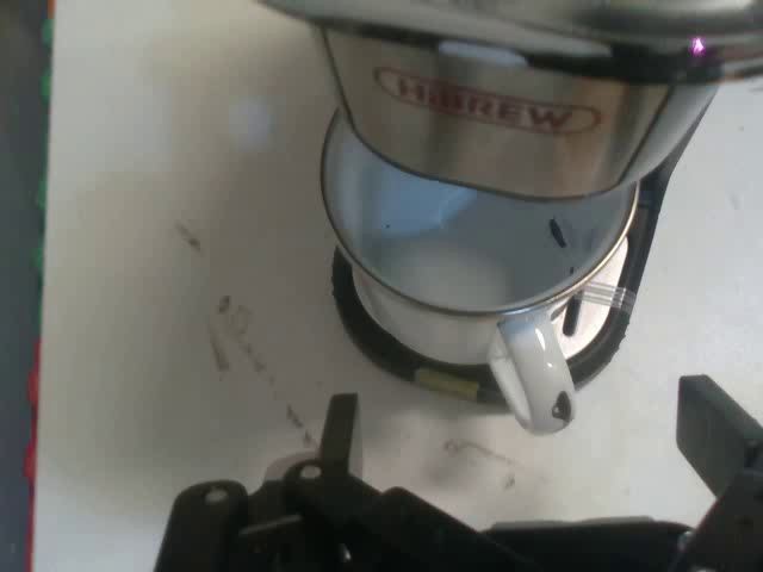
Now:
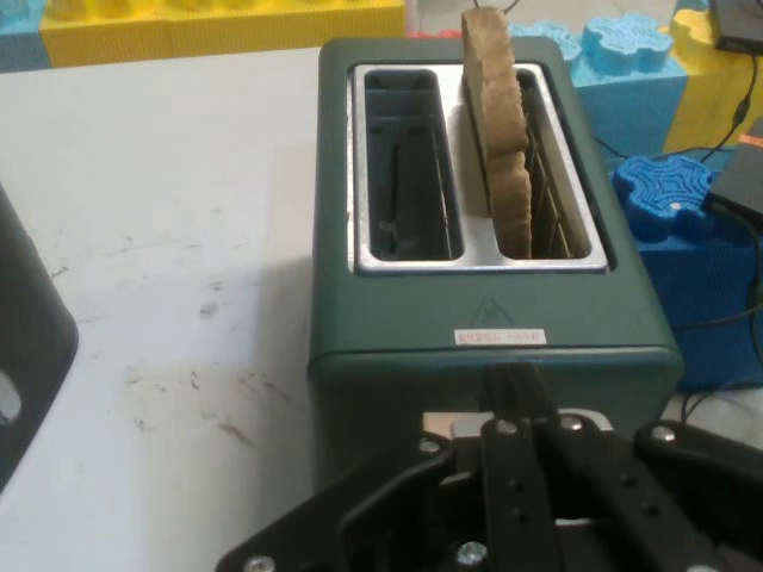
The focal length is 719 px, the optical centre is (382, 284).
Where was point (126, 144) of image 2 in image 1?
out of view
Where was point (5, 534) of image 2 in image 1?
[673, 280]
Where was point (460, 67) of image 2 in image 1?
out of view
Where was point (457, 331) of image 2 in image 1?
out of view
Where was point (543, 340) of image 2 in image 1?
out of view
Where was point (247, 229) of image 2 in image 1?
out of view
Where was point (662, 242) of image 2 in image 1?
out of view
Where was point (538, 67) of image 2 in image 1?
out of view
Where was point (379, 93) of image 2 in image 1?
out of view
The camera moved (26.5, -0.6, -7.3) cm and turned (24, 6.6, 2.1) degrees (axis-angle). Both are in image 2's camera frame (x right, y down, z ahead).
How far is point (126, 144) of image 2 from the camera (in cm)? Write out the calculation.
Match in image 1: out of view, so can't triangulate
Estimated depth: about 56.2 cm
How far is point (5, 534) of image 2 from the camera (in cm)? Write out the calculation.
Match in image 1: (673, 280)
Lens distortion: small
Corrected for the turn = (673, 280) rotated by (-24, -6.6, -2.1) degrees = (605, 583)
Parallax in x = 605 - 5 = 600 px
Pixels from centre = 605 - 382 = 223 px
Depth = (focal length * move right - pixels from centre * move ahead) / parallax = (719 * 26.5 - 223 * (-7.3)) / 600 = (19053.5 - (-1627.9)) / 600 = 20681.4 / 600 = 34.5 cm
